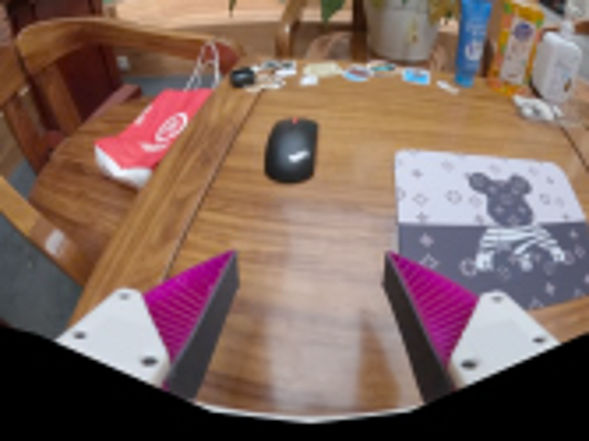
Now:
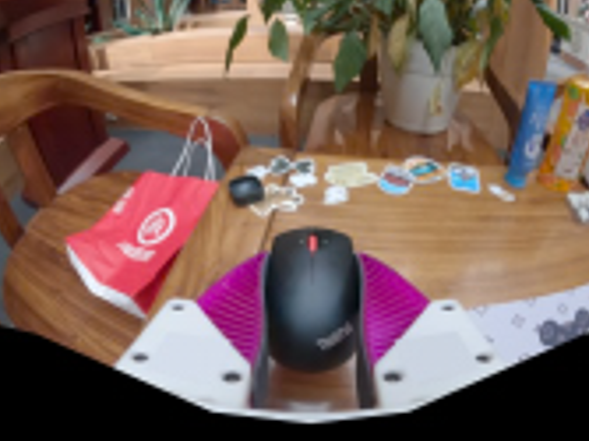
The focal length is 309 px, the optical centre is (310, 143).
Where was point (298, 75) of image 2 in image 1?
[292, 11]
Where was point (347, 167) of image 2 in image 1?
[321, 65]
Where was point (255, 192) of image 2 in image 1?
[249, 78]
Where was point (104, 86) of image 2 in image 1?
[127, 26]
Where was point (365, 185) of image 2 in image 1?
[332, 75]
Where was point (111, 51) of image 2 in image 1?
[121, 8]
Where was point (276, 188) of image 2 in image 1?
[265, 77]
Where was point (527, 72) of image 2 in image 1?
hidden
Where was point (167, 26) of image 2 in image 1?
out of view
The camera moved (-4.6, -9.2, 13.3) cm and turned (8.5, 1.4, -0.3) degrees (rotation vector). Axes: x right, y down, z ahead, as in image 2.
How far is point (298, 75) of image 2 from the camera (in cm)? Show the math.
Same point in image 1: (292, 11)
Lens distortion: too large to triangulate
Depth by eye ≈ 79.6 cm
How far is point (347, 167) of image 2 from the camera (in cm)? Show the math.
Same point in image 1: (321, 65)
Lens distortion: small
Without the rotation = (321, 65) rotated by (-8.5, -1.4, 0.3) degrees = (314, 112)
Disparity in y = 112 − 167 = -55 px
Pixels from centre = 112 − 143 = -31 px
Depth = (focal length × move down − pixels from centre × move ahead) / disparity = (309 × (-9.2) − (-31) × 13.3) / (-55) = (-2842.8 − (-412.3)) / (-55) = -2430.5 / (-55) = 44.2 cm
